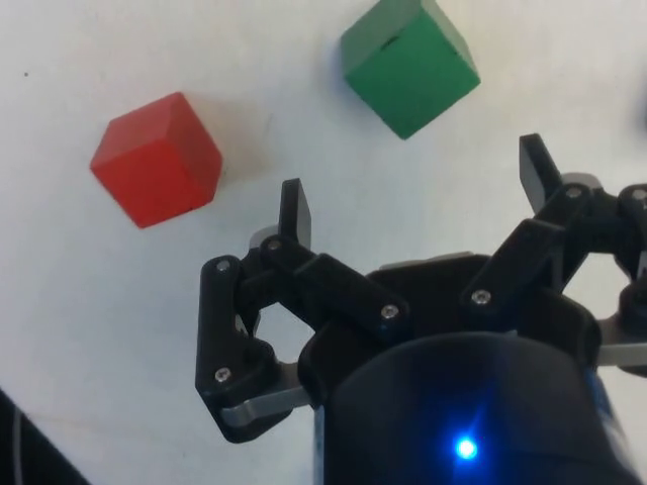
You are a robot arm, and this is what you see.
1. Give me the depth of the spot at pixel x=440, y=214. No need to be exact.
16 inches
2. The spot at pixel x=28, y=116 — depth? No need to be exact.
14 inches
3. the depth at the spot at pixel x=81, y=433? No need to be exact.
23 inches
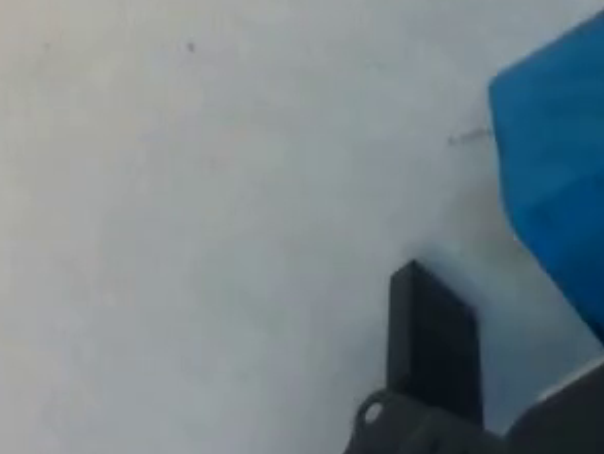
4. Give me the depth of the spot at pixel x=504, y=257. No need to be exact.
11 inches
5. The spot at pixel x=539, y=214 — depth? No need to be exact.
8 inches
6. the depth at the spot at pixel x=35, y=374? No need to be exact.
12 inches
